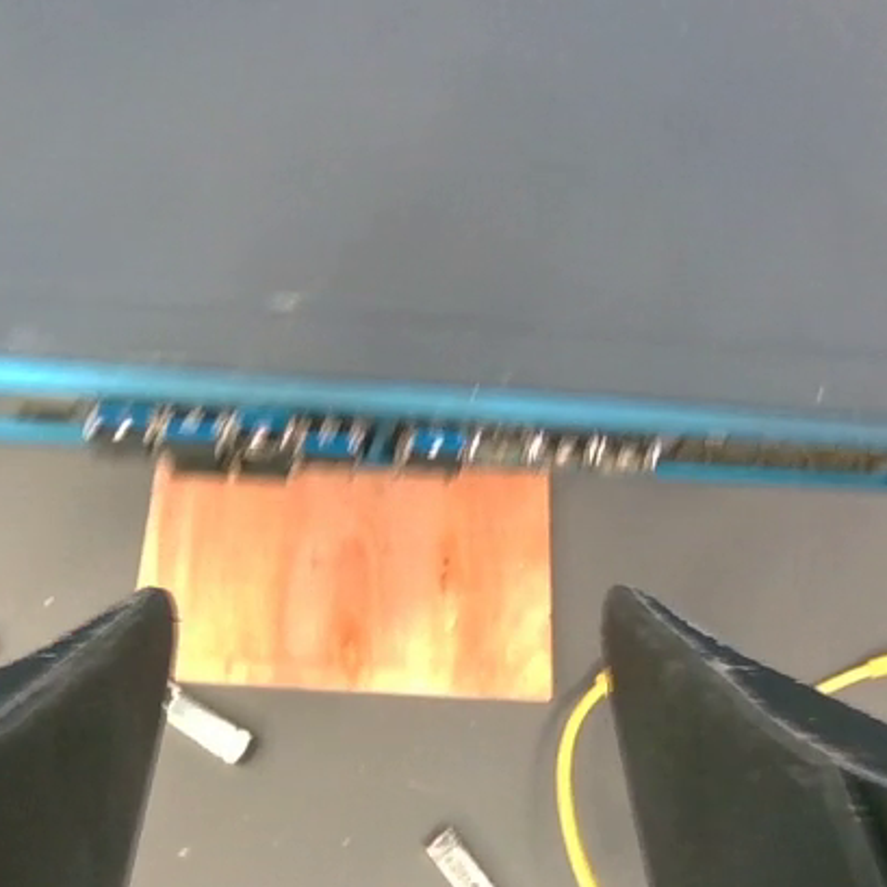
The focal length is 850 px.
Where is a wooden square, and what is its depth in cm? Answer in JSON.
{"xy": [319, 580], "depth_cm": 45.8}
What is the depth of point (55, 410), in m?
0.19
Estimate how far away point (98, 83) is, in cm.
19.0
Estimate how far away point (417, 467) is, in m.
0.19
